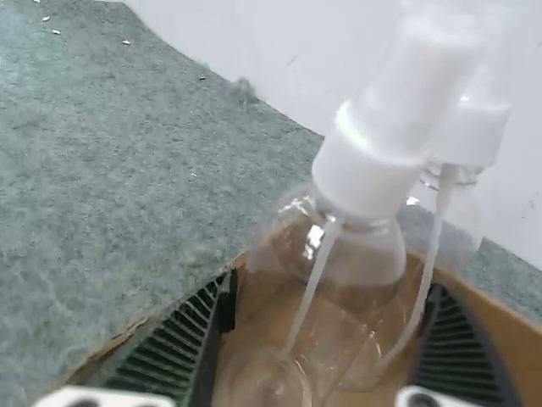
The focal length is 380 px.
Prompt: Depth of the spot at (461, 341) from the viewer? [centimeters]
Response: 9.1

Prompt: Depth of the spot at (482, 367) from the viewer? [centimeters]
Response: 8.3

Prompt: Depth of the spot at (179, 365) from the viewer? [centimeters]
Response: 8.7

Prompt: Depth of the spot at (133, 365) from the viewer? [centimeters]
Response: 8.3

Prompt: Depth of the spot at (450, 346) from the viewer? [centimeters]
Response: 8.9

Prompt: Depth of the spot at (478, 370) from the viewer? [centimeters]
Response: 8.2

